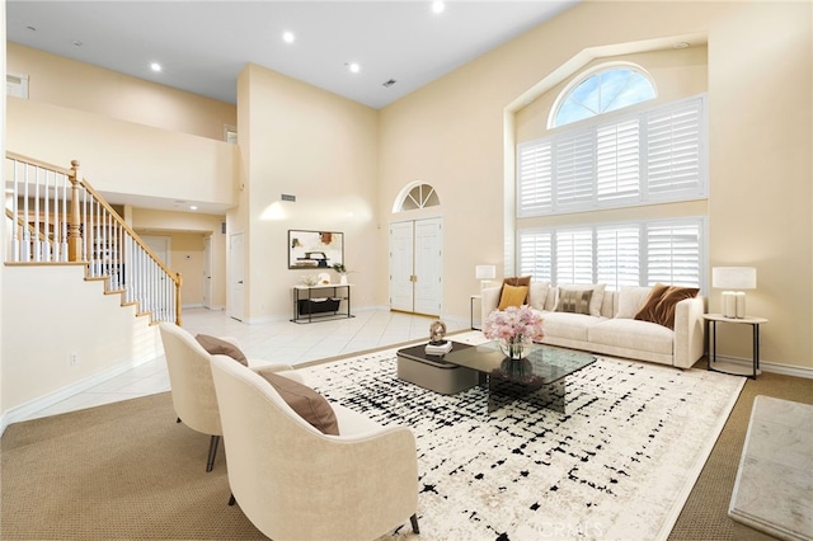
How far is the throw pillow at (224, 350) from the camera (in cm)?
237.7
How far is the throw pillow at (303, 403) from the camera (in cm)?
139.2
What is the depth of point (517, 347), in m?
3.180
